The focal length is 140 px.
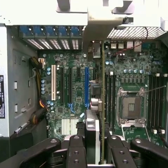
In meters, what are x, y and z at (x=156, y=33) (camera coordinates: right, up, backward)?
(0.141, 0.100, -0.268)

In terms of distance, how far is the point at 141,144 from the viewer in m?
0.096

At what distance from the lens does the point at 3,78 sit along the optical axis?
200 millimetres

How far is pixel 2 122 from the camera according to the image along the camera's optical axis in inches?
7.99

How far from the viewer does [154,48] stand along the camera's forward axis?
0.347 meters

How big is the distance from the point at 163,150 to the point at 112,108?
264 millimetres

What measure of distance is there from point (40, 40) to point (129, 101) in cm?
25.3

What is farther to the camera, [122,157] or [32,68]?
[32,68]

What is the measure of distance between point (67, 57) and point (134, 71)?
6.74 inches

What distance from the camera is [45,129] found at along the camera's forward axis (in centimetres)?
32.0

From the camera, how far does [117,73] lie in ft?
1.147

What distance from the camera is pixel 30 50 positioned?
0.963 ft

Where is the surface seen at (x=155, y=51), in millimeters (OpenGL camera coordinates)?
(184, 84, -352)

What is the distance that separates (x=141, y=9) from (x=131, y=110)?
0.887 feet

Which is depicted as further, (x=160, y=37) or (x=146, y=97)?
(x=146, y=97)

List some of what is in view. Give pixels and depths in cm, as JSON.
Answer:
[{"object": "card", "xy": [93, 129], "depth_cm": 11.6}, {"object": "green motherboard", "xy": [77, 63], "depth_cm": 34.7}, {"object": "square processor socket", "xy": [131, 106], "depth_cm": 35.3}]

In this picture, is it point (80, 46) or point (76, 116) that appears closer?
point (80, 46)

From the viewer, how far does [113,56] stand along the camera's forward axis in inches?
13.66
